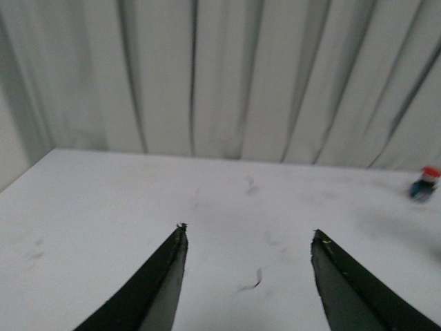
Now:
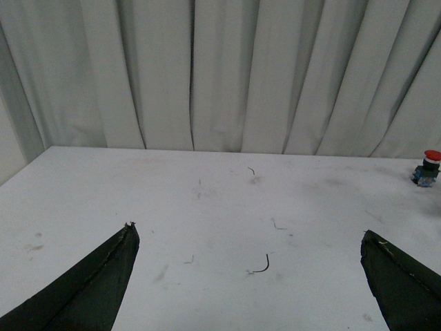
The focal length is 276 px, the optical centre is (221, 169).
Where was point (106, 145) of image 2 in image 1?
[108, 148]
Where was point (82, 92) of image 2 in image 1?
[84, 97]
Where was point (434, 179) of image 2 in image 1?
[430, 195]
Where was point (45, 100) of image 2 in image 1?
[48, 103]
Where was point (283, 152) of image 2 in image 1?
[282, 161]
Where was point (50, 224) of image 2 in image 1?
[51, 231]
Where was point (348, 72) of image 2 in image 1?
[349, 87]
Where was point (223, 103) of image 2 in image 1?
[223, 113]
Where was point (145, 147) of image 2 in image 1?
[146, 152]
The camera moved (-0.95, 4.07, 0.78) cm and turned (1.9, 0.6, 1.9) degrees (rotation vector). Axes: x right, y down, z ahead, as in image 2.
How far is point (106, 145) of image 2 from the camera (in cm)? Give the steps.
Same point in image 1: (108, 148)
Lens distortion: small
Without the rotation = (108, 148) rotated by (-1.9, -0.6, -1.9) degrees = (104, 161)
Disparity in y = 161 - 145 = 16 px
Pixels from centre = 161 - 169 = -8 px
Depth = (focal length · move down - pixels from centre · move ahead) / disparity = (276 · 4.07 - (-8) · 0.78) / 16 = (1123.32 - (-6.24)) / 16 = 1129.56 / 16 = 70.6 cm
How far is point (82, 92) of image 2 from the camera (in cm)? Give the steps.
Same point in image 1: (84, 97)
Lens distortion: small
Without the rotation = (84, 97) rotated by (-1.9, -0.6, -1.9) degrees = (79, 111)
Disparity in y = 111 - 92 = 19 px
Pixels from centre = 111 - 169 = -58 px
Depth = (focal length · move down - pixels from centre · move ahead) / disparity = (276 · 4.07 - (-58) · 0.78) / 19 = (1123.32 - (-45.24)) / 19 = 1168.56 / 19 = 61.5 cm
